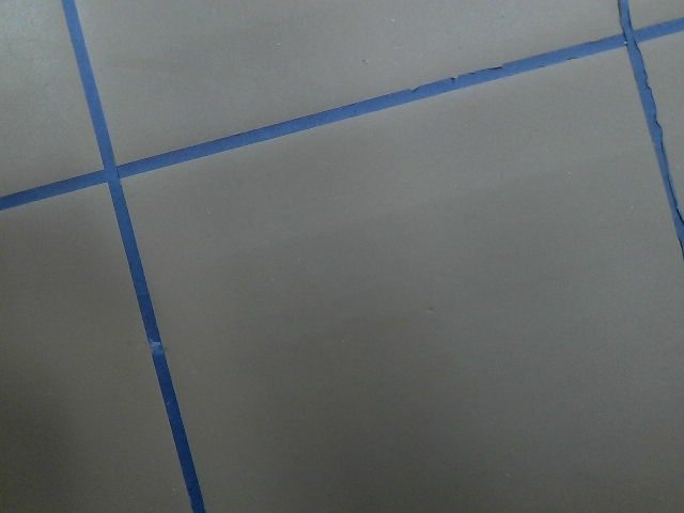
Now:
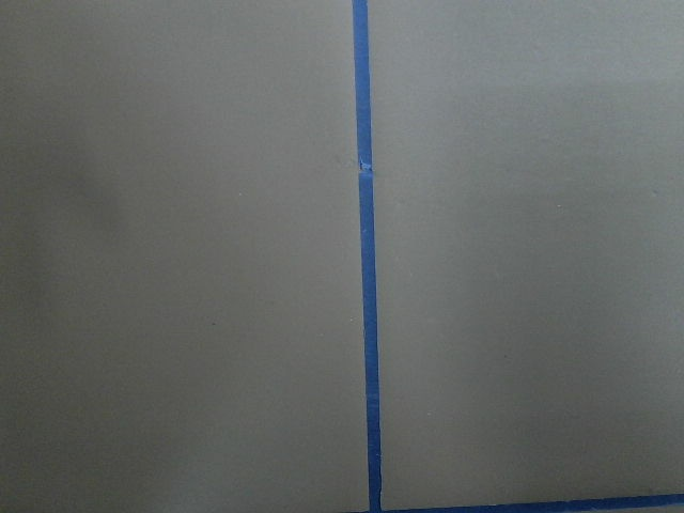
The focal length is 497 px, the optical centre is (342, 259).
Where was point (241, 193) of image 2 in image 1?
[51, 393]
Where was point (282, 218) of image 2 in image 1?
[92, 407]
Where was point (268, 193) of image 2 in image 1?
[75, 388]
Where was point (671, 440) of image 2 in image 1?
out of view
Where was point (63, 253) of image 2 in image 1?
out of view
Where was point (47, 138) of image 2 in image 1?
out of view
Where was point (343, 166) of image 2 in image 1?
[136, 349]
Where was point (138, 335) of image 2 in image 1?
out of view
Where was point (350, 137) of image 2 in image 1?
[137, 322]
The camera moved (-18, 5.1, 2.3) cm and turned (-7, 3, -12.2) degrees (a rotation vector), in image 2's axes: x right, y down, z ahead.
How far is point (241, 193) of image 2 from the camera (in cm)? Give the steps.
Match in image 1: (51, 393)
Lens distortion: small
Without the rotation = (51, 393) rotated by (7, -3, 12.2) degrees = (5, 266)
Shift in x = 5 - 241 = -236 px
Pixels from centre = 5 - 342 = -337 px
Depth = (focal length × move right - pixels from centre × move ahead) / shift = (497 × (-18) - (-337) × 2.3) / (-236) = (-8946 - (-775.1)) / (-236) = -8170.9 / (-236) = 34.6 cm
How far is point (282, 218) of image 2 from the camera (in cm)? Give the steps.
Match in image 1: (92, 407)
Lens distortion: small
Without the rotation = (92, 407) rotated by (7, -3, 12.2) degrees = (45, 288)
Shift in x = 45 - 282 = -237 px
Pixels from centre = 45 - 342 = -297 px
Depth = (focal length × move right - pixels from centre × move ahead) / shift = (497 × (-18) - (-297) × 2.3) / (-237) = (-8946 - (-683.1)) / (-237) = -8262.9 / (-237) = 34.9 cm
